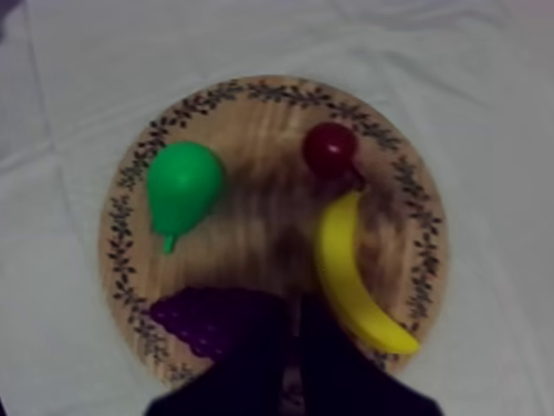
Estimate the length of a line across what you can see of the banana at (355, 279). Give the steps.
Real size ≈ 12.7 cm
Edge pixels: (326, 208), (386, 353)
Size in pixels = √((386 − 326)² + (353 − 208)²) = 157 px
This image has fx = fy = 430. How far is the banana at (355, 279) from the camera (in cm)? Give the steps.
Depth = focal length × real size / size in pixels = 430 × 12.7 / 157 = 34.8 cm
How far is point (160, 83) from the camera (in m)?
0.381
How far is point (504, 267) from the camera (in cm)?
37.7
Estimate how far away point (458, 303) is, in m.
0.367
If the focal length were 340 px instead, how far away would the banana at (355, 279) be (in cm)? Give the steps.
Depth = focal length × real size / size in pixels = 340 × 12.7 / 157 = 27.5 cm
